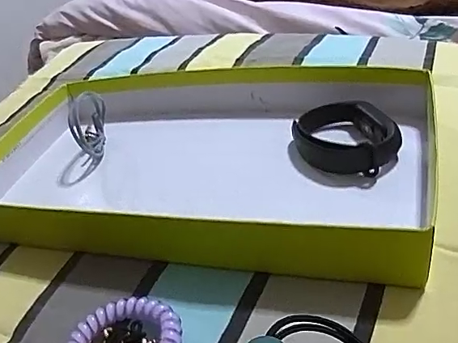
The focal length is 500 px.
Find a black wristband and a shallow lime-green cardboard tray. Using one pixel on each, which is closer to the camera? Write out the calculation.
Black wristband: at (379, 131), depth ~ 26.7 cm
Shallow lime-green cardboard tray: at (290, 248), depth ~ 20.8 cm
Depths: 20.8 < 26.7
Answer: shallow lime-green cardboard tray
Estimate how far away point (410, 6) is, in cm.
60.4
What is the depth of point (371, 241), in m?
0.19
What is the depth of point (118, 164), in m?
0.31
